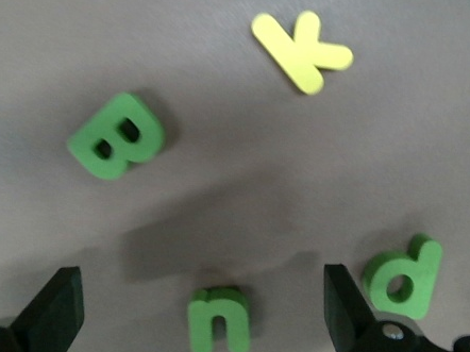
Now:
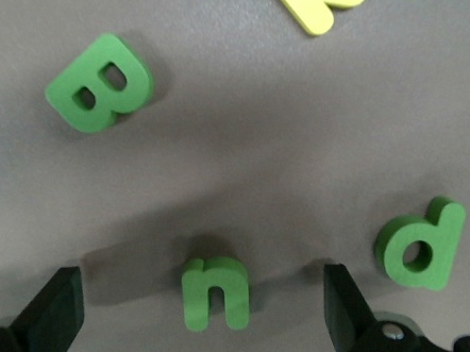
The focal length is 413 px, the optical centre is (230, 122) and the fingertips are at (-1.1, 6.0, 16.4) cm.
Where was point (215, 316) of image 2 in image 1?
[218, 342]
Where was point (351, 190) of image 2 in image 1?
[340, 228]
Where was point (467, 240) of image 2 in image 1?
[445, 273]
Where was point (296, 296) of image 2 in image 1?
[292, 324]
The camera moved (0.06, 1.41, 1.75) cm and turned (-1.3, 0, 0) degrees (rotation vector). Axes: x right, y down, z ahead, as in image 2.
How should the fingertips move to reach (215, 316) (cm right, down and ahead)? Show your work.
In image 1: (218, 342)
Lens distortion: small, but the point shifts too little to triangulate reliably
Depth ~ 15.1 cm
Right of the camera = (x - centre x) * depth / focal length = (215 - 230) * 15.1 / 413 = -0.5 cm
Down from the camera = (y - centre y) * depth / focal length = (316 - 122) * 15.1 / 413 = 7.1 cm
From the fingertips = (right, down, depth) - fingertips = (-0.5, 7.1, 15.1) - (-1.1, 6.0, 16.4) = (0.6, 1.1, -1.3) cm
Is that point where the fingertips would close? maybe
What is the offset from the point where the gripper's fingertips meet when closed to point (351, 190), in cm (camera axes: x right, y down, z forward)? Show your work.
In image 1: (340, 228)
Lens distortion: small
With the camera's turn undone = (340, 228) rotated by (1.3, 0, 0) degrees = (339, 218)
Parallax in y = 218 - 190 = 28 px
Pixels from centre = 218 - 122 = 96 px
Depth = (focal length * move down - pixels from centre * move ahead) / parallax = (413 * 1.41 - 96 * 1.75) / 28 = (582.33 - 168) / 28 = 414.33 / 28 = 14.8 cm
Right of the camera = (x - centre x) * depth / focal length = (351 - 230) * 14.8 / 413 = 4.3 cm
Down from the camera = (y - centre y) * depth / focal length = (190 - 122) * 14.8 / 413 = 2.4 cm
From the fingertips = (right, down, depth) - fingertips = (4.3, 2.4, 14.8) - (-1.1, 6.0, 16.4) = (5.4, -3.6, -1.6) cm
Is that point where the fingertips would close? no
